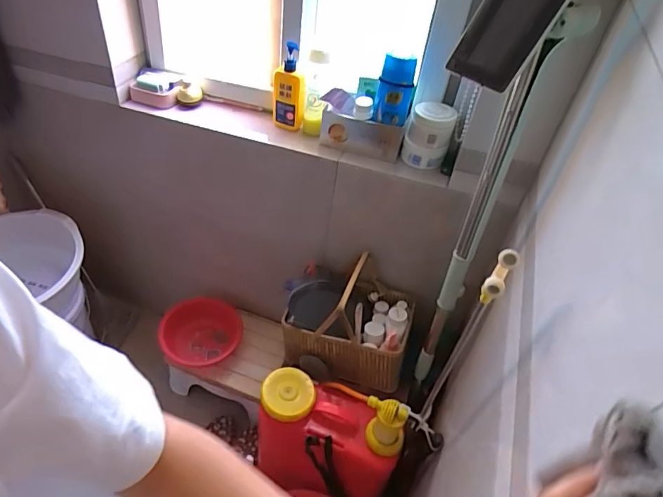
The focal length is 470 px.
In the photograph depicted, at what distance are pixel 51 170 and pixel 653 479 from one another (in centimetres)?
151.6

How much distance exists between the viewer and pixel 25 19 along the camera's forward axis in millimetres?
1114

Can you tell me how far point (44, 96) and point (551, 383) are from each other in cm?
139.9

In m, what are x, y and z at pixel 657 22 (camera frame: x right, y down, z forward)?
(0.364, -0.256, 0.578)

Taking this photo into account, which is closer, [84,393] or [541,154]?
[84,393]

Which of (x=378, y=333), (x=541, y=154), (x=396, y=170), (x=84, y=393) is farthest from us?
(x=378, y=333)

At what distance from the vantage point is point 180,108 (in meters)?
1.160

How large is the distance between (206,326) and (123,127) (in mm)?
627

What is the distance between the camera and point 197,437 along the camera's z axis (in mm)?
350

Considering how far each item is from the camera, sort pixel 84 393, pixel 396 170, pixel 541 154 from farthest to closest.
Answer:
pixel 396 170 > pixel 541 154 > pixel 84 393

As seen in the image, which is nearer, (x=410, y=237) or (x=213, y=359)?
(x=410, y=237)

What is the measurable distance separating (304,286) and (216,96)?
53.6 cm

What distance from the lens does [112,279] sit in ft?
4.825

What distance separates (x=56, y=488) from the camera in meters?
1.172

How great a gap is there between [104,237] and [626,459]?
4.728ft

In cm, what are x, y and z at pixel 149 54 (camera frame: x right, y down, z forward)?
(-48.5, -52.0, 118.5)

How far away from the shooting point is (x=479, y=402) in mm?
985

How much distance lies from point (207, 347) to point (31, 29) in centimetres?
100.2

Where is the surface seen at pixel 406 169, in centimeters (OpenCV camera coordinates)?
(16.5, -17.9, 108.2)

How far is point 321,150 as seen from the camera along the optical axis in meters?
1.132

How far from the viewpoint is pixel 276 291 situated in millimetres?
1396

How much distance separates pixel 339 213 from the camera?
1.179m

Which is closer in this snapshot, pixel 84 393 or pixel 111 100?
pixel 84 393
